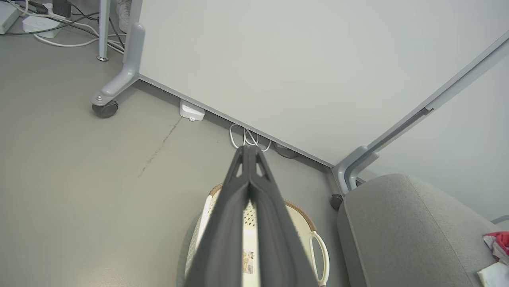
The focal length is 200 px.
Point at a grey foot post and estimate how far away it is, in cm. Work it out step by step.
Pixel: (128, 76)
Endpoints: (104, 106), (145, 34)
Apparent span = sqrt((145 - 104)^2 + (106 - 34)^2) = 83 px
Real span: about 25.3 cm
Distance = focal length * real span / apparent span = 200 * 25.3 / 83 = 61.0 cm
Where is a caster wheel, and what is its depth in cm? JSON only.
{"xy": [105, 111], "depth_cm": 56.6}
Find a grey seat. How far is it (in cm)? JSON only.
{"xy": [412, 243], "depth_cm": 44.9}
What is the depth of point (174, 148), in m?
0.640
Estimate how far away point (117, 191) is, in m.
0.469
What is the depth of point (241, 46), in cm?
60.3
